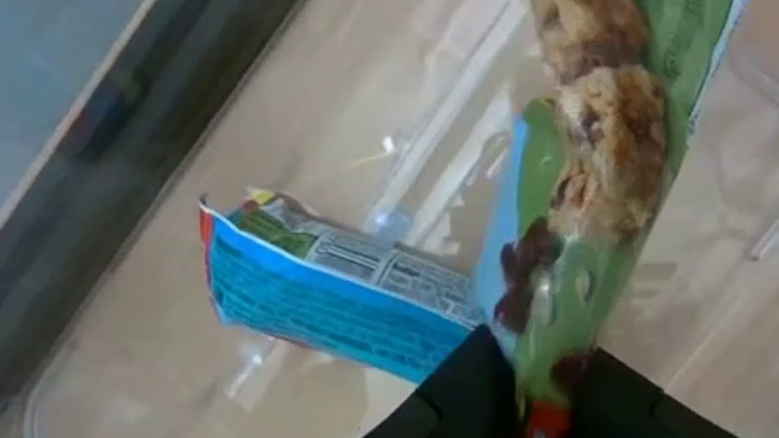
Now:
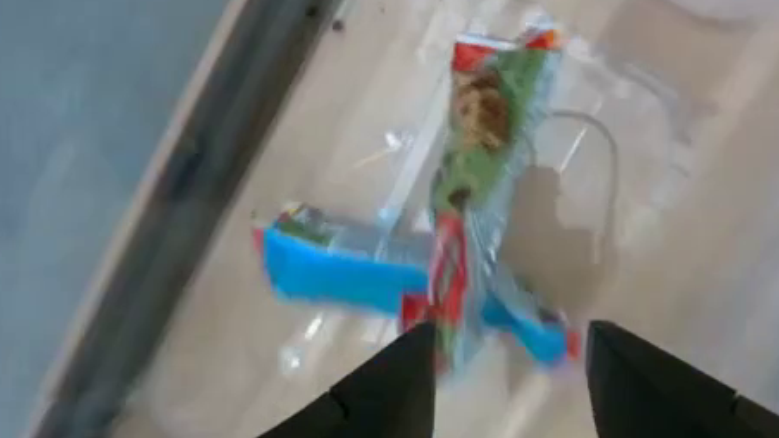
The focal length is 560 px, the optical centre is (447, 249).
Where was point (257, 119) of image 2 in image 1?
[228, 64]
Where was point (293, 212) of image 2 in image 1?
[264, 202]
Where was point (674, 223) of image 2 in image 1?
out of view
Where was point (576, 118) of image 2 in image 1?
hidden
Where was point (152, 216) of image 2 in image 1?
[58, 178]
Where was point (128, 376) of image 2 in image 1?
out of view
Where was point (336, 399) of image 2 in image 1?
on the gripper
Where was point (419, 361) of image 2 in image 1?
on the gripper
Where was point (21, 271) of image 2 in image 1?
out of view
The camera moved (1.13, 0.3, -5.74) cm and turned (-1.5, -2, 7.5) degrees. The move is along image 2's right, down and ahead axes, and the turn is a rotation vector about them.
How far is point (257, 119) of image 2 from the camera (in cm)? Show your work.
Same point in image 1: (228, 64)
Lens distortion: small
Without the rotation = (228, 64) rotated by (1.5, 2, -7.5) degrees = (226, 79)
Disparity in y = 79 − 119 = -40 px
Pixels from centre = 79 − 249 = -170 px
Depth = (focal length × move down − pixels from centre × move ahead) ÷ disparity = (560 × 0.3 − (-170) × (-5.74)) ÷ (-40) = (168 − 975.8) ÷ (-40) = -807.8 ÷ (-40) = 20.2 cm
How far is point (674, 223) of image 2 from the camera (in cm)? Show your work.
Same point in image 1: out of view, so can't triangulate
Depth ≈ 19.7 cm
